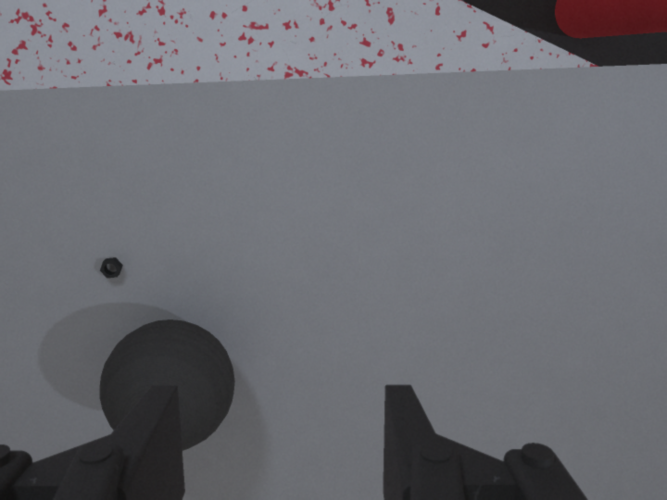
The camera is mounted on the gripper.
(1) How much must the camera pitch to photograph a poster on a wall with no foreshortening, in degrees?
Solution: 73
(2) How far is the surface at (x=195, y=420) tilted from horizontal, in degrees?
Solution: 36
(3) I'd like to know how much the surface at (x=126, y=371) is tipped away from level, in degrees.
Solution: 49
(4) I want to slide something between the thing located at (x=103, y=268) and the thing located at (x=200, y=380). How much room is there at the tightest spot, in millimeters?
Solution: 31
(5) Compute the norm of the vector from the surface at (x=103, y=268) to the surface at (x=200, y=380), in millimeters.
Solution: 85
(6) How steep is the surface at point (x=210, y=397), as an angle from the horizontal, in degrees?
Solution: 50
